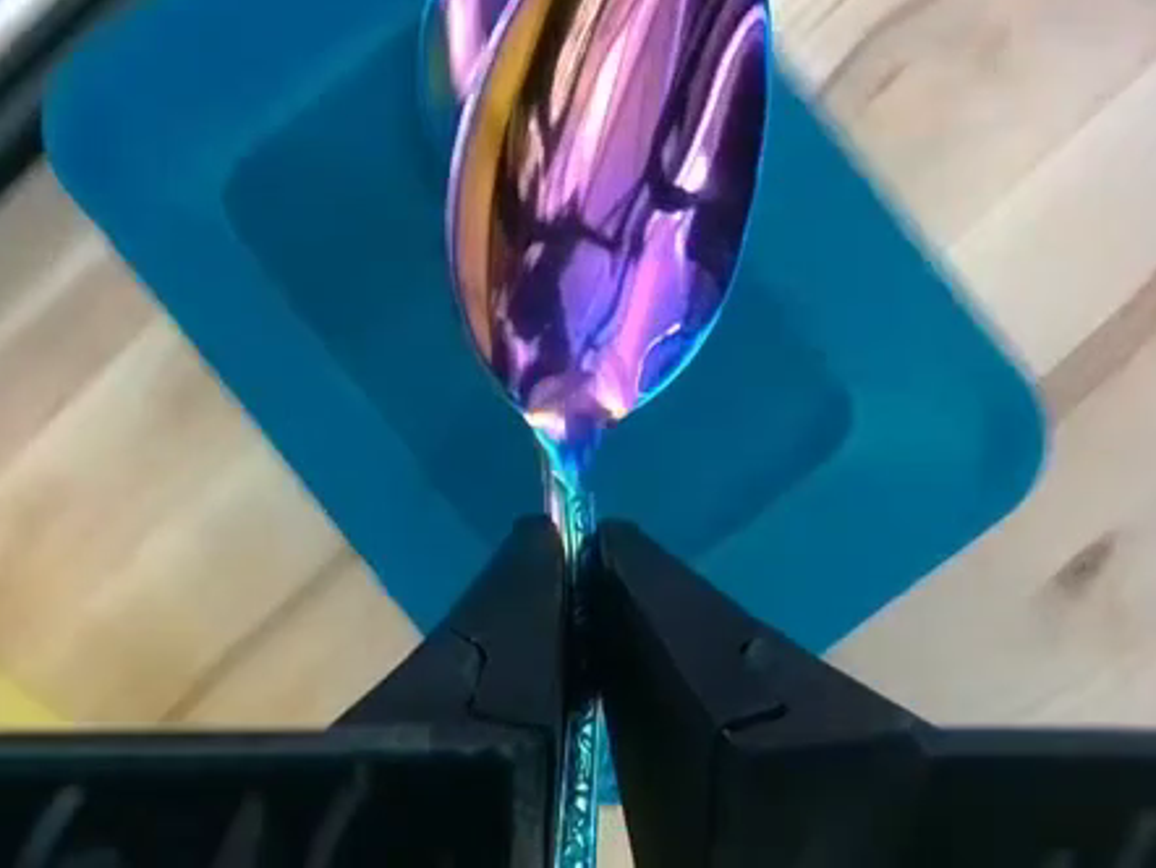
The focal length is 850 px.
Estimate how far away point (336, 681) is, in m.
0.235
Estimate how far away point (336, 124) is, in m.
0.226
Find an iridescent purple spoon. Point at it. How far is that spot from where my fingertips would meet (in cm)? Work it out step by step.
Where the fingertips would meet: pixel (578, 553), depth ≈ 11.0 cm
Iridescent purple spoon: pixel (605, 82), depth ≈ 9.7 cm
Ahead = object depth - fingertip depth = 9.7 - 11.0 = -1.3 cm
Right of the fingertips ≈ 0.2 cm
Down from the fingertips ≈ -5.6 cm
Distance = √(ahead² + right² + down²) = √((-1.3)² + 0.2² + (-5.6)²) = 5.8 cm
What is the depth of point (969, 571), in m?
0.231
